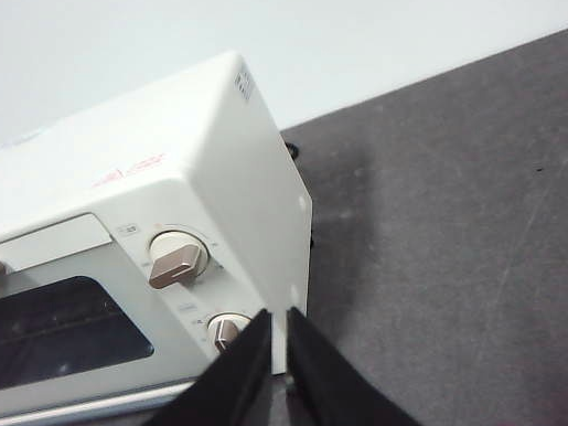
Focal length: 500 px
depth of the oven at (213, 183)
29 cm
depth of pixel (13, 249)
31 cm
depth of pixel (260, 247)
34 cm
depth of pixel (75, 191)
30 cm
